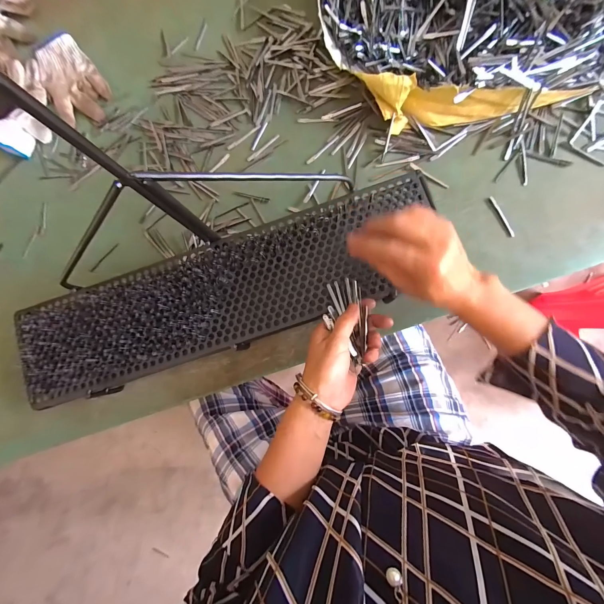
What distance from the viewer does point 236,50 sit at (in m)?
0.52

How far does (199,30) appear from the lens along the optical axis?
1.725 feet

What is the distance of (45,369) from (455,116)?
2.278 ft

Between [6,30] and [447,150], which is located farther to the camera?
[6,30]

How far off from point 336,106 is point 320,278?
0.31m

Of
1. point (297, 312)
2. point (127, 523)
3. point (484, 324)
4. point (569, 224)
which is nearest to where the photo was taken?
point (484, 324)

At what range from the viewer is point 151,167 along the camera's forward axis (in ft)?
1.66

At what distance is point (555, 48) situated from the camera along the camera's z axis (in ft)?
1.29

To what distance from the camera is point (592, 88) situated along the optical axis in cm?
41.3

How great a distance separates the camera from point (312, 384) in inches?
11.76

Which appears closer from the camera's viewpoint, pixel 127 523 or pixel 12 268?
pixel 12 268

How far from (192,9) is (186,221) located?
0.48 metres

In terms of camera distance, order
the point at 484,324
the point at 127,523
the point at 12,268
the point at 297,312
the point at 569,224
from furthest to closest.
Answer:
the point at 127,523 > the point at 12,268 > the point at 569,224 > the point at 297,312 > the point at 484,324

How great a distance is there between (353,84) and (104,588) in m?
1.86

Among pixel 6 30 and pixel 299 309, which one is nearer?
pixel 299 309

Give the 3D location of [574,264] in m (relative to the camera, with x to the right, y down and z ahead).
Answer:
(0.387, -0.054, 0.416)

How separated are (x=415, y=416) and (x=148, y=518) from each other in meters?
1.17

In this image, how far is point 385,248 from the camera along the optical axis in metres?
0.26

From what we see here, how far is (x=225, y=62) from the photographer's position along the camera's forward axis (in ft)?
1.69

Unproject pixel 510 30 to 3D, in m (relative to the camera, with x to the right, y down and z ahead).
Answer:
(0.297, -0.387, 0.417)

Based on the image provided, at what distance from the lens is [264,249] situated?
15.29 inches

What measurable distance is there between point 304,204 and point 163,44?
40.9 cm

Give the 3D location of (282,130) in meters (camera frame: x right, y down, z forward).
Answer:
(-0.032, -0.287, 0.490)
